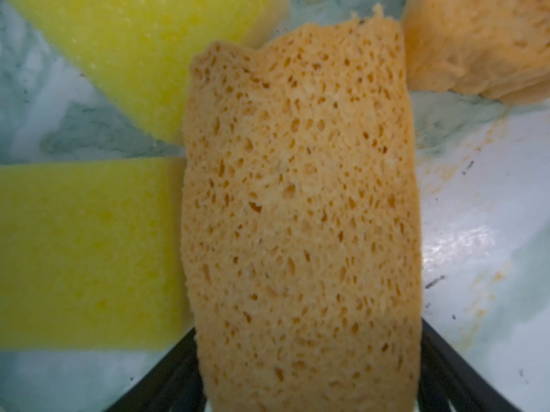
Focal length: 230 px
Operator: I'd like the distance from the camera to the point at (101, 241). Use centimeters. Format: JSON
Robot: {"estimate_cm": 9.8}
Operator: Which sits in front relative to the camera, the point at (219, 354) or the point at (48, 320)? Format: JSON
Robot: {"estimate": "point at (219, 354)"}
Operator: Is the camera closer to the point at (451, 48) than to the point at (305, 16)? Format: JSON
Robot: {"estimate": true}
Operator: Say how far the point at (131, 379) is from the point at (451, 48). Use centimeters. Format: JSON
Robot: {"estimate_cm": 18.1}
Operator: The point at (48, 320) to the point at (219, 354), how far? Use centimeters. Format: JSON
Robot: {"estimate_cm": 7.9}
Operator: is the camera less than 28 cm away from the point at (131, 379)
Format: JSON
Robot: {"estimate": true}
Operator: Could you check if the point at (273, 176) is closer to the camera than 4.5 cm? Format: JSON
Robot: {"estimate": false}
